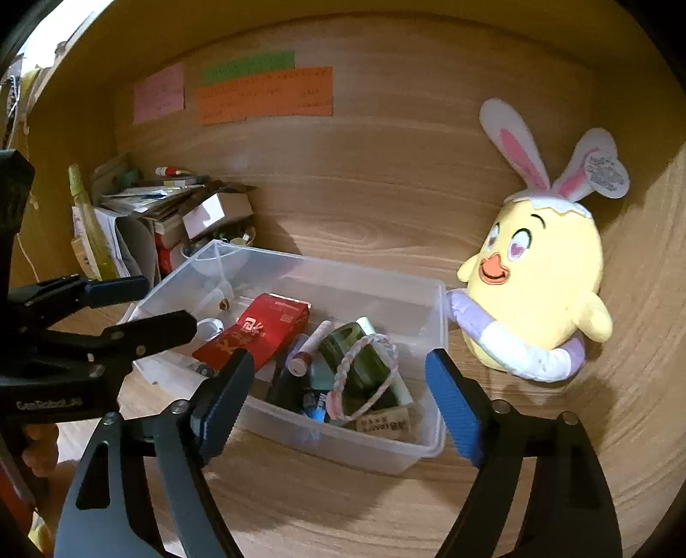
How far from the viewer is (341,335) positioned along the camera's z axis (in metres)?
0.214

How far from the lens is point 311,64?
0.751 feet

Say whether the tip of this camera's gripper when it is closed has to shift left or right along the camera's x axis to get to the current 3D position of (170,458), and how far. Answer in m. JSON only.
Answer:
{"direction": "left", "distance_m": 0.044}

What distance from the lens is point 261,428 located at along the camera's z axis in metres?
0.168

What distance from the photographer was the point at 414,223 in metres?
0.315

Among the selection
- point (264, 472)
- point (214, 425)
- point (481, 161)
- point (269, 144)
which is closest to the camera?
point (214, 425)

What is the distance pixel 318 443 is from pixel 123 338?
0.426ft

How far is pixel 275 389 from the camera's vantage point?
19.1cm

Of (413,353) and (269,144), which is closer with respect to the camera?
(413,353)

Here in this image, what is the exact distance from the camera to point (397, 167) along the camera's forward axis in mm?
281

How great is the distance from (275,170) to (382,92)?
0.171 meters

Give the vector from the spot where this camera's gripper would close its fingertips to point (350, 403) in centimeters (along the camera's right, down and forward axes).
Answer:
(0.8, 5.6, 6.4)

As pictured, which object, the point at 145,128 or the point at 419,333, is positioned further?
the point at 145,128

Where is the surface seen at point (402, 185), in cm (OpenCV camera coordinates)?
(7.6, -11.8, 29.3)

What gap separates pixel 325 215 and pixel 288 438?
0.270m

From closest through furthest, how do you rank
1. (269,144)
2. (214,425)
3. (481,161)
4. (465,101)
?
(214,425), (465,101), (481,161), (269,144)

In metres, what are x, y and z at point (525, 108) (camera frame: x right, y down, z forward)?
(0.207, -0.195, 0.187)

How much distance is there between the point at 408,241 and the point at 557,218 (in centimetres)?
19.5

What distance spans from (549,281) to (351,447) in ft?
0.609

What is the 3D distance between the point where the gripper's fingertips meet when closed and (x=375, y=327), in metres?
0.160

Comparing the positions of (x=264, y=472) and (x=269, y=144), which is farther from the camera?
(x=269, y=144)

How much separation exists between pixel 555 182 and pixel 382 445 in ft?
0.905

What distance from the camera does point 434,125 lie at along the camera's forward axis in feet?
0.789

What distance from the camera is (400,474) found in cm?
16.0

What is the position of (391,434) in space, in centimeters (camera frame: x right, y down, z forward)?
(3.9, 11.0, 17.0)

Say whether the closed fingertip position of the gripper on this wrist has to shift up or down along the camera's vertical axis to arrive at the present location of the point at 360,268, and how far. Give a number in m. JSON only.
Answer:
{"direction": "up", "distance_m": 0.052}

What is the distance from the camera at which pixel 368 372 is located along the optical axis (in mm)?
198
